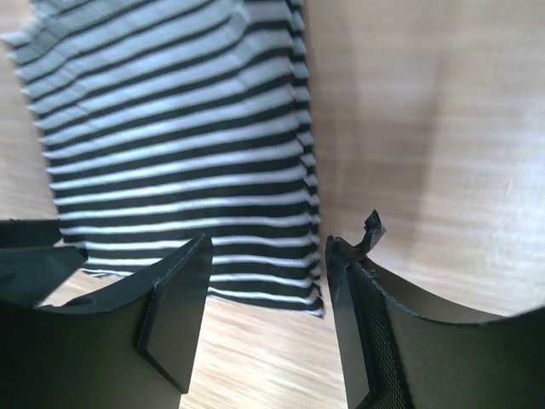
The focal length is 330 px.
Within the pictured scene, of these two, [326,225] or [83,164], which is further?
[83,164]

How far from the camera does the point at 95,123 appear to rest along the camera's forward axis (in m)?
0.20

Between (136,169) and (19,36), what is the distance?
0.12 meters

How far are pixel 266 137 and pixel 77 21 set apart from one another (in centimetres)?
12.9

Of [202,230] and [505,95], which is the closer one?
[505,95]

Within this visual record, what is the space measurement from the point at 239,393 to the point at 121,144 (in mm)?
186

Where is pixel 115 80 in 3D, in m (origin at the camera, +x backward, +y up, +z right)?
(-0.182, 0.068, -0.087)

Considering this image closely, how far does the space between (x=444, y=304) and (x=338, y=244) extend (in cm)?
5.8

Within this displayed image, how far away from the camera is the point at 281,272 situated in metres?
0.17

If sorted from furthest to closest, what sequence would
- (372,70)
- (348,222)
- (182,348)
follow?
(348,222), (372,70), (182,348)

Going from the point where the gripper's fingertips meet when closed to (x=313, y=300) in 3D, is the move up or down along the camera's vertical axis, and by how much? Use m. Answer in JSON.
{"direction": "down", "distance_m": 0.032}

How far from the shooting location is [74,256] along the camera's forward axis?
8.09 inches

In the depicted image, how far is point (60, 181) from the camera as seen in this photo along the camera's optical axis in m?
0.23

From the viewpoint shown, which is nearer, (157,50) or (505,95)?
(505,95)

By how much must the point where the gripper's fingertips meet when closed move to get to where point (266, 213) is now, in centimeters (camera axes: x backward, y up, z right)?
(-1.5, 1.3, -0.1)

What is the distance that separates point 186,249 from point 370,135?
89 millimetres

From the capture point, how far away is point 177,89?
166mm

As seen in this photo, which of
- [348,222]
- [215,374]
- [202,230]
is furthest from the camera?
[215,374]

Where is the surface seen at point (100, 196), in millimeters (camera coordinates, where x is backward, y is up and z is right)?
(-214, 5, -112)

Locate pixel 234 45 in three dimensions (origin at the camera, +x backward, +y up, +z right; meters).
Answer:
(-0.144, 0.069, -0.017)

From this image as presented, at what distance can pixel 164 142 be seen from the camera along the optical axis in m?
0.18

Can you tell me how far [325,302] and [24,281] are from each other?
17.0 centimetres

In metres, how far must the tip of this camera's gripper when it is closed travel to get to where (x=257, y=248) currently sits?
0.03

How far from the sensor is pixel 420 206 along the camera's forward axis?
14.4 cm

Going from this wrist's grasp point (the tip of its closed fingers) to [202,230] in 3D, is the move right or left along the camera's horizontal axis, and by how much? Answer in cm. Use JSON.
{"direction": "left", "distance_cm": 3.7}

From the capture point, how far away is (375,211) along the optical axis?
15.1 centimetres

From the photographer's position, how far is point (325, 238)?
0.552ft
